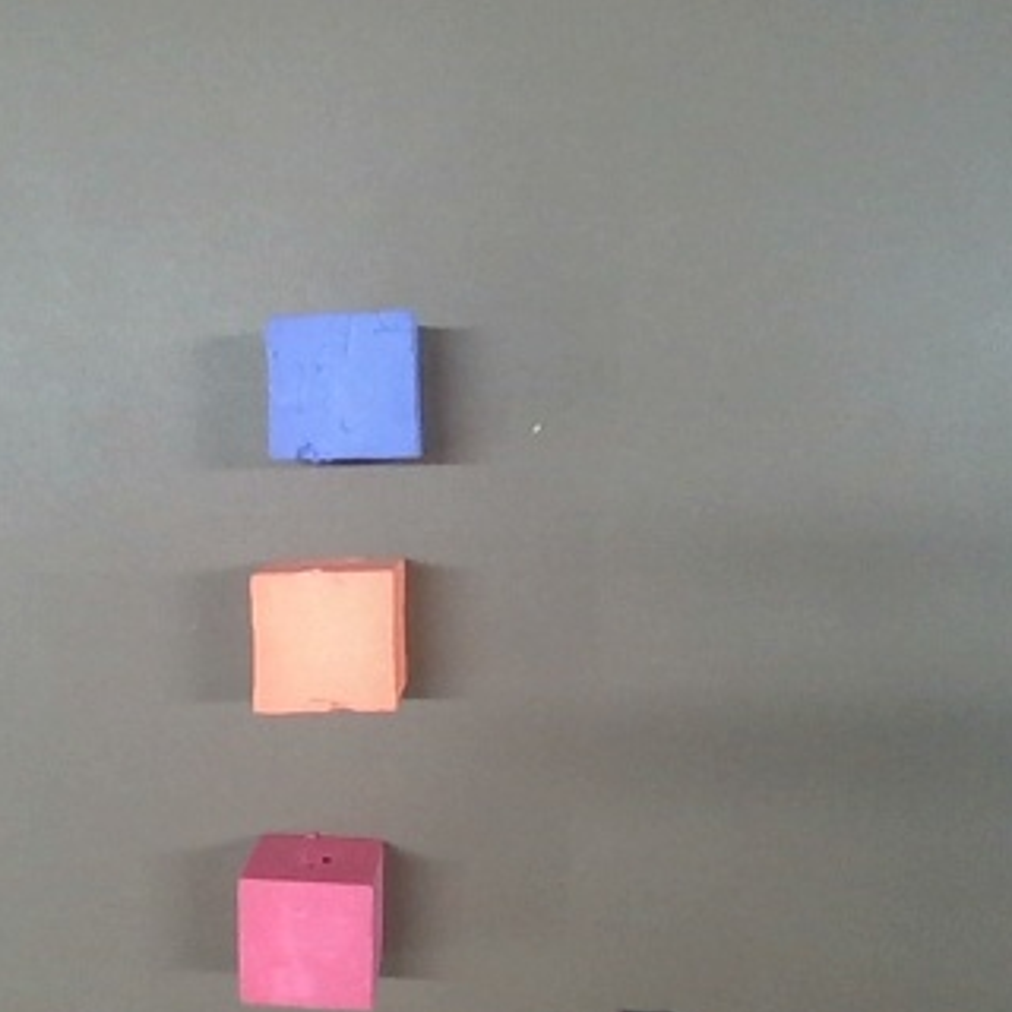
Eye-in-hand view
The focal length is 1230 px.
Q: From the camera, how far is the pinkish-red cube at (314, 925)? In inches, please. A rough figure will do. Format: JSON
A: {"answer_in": 21}
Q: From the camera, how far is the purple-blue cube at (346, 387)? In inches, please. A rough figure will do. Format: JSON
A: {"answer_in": 20}
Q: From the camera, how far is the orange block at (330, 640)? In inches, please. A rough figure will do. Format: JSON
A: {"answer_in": 20}
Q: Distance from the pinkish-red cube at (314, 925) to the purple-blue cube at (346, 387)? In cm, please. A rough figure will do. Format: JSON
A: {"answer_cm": 23}
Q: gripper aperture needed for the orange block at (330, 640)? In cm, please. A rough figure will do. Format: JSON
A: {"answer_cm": 7}
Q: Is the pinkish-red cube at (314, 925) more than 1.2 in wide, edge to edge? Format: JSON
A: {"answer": true}
